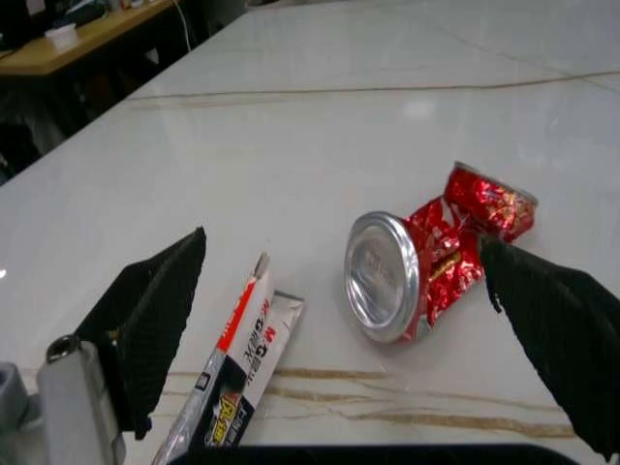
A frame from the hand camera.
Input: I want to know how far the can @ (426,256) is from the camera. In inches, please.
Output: It's 7 inches away.
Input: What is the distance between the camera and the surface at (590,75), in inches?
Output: I'd estimate 13 inches.
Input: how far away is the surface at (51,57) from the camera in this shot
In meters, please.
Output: Somewhere near 1.09 meters.
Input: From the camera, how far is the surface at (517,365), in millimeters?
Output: About 167 millimeters.
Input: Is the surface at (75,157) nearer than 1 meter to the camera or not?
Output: yes
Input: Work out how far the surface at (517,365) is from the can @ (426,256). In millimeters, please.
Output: 68 millimeters or so.
